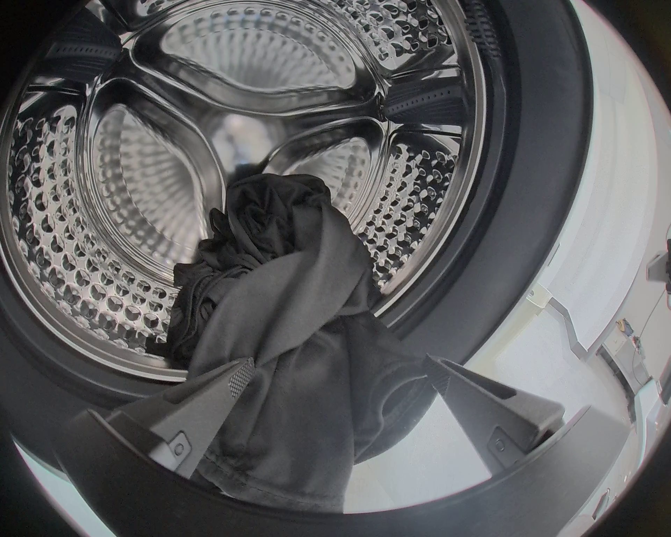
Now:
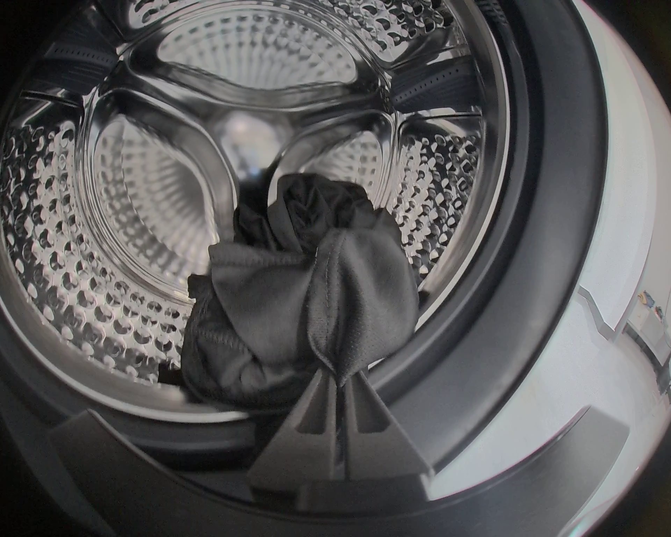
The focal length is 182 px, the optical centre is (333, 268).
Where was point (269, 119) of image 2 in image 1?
[263, 119]
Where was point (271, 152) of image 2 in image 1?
[263, 149]
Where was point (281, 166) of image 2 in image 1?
[272, 163]
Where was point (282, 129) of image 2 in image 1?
[275, 129]
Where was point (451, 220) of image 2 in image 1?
[423, 230]
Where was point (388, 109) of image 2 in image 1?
[381, 117]
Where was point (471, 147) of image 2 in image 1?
[451, 165]
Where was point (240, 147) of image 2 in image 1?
[234, 141]
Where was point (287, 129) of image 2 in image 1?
[280, 129]
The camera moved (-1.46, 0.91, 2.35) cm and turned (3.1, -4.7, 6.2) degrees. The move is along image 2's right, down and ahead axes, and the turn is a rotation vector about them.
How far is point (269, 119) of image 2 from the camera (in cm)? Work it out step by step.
Match in image 1: (263, 119)
Lens distortion: too large to triangulate
Estimated depth ≈ 16.9 cm
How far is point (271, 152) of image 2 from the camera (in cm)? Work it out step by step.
Match in image 1: (263, 149)
Lens distortion: too large to triangulate
Estimated depth ≈ 18.9 cm
